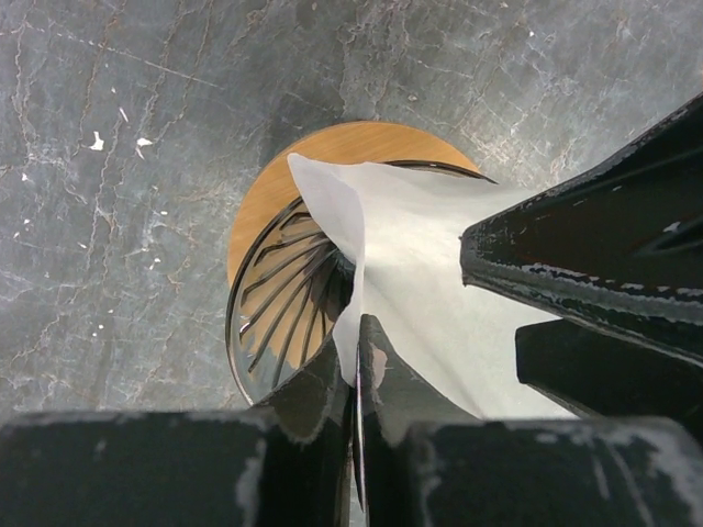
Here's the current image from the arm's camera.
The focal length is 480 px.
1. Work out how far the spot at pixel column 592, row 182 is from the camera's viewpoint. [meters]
Close to 0.086 m.
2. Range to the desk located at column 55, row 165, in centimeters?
That's 27.2 cm.
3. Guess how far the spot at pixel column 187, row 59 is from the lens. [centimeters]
The camera is 26.1 cm from the spot at pixel column 187, row 59.
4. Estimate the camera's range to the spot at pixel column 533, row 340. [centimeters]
Estimated at 11.3 cm.
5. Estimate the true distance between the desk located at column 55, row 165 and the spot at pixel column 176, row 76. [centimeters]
I'd say 8.6 cm.
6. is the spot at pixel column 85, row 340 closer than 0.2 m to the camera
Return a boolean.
false
